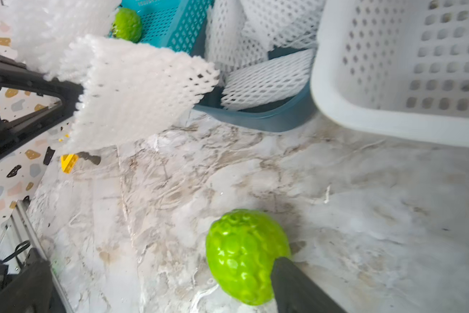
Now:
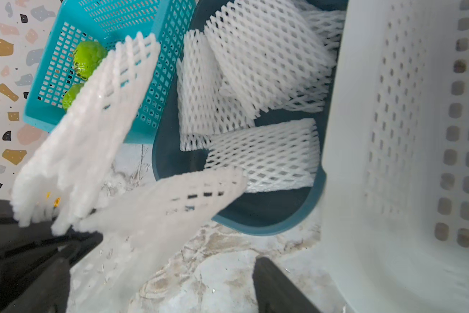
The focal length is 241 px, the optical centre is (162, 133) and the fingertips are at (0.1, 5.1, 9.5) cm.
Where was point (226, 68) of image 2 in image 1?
[249, 9]
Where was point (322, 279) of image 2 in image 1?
[313, 170]
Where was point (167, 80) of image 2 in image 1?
[199, 24]
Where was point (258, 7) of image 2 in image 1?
out of view
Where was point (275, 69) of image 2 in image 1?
[289, 5]
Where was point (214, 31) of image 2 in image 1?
out of view
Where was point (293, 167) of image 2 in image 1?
[295, 75]
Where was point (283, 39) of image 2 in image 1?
out of view
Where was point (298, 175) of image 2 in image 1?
[299, 79]
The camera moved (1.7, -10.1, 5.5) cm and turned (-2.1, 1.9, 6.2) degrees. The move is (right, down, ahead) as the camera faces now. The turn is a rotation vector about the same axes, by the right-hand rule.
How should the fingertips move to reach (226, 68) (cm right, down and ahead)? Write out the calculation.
Match in image 1: (249, 9)
Lens distortion: small, but non-square pixels can throw off triangulation
Depth ≈ 23.3 cm
Right of the camera ≈ 6.2 cm
Down from the camera ≈ -5.9 cm
From the fingertips = (right, down, depth) - fingertips = (6.2, -5.9, 23.3) - (0.1, 5.1, 9.5) = (6.1, -11.0, 13.8) cm
Between the fingers? no
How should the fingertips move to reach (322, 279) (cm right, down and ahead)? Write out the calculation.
Match in image 1: (313, 170)
Lens distortion: small
Without the rotation = (313, 170) rotated by (2.1, -1.9, -6.2) degrees = (304, 145)
Shift in y = 145 - 279 = -134 px
Pixels from centre = 145 - 133 = 12 px
Depth = (focal length · move down - pixels from centre · move ahead) / shift = (241 · (-10.1) - 12 · 5.5) / (-134) = (-2434.1 - 66) / (-134) = -2500.1 / (-134) = 18.7 cm
Right of the camera ≈ 12.4 cm
Down from the camera ≈ 10.6 cm
From the fingertips = (right, down, depth) - fingertips = (12.4, 10.6, 18.7) - (0.1, 5.1, 9.5) = (12.3, 5.5, 9.2) cm
Between the fingers? no
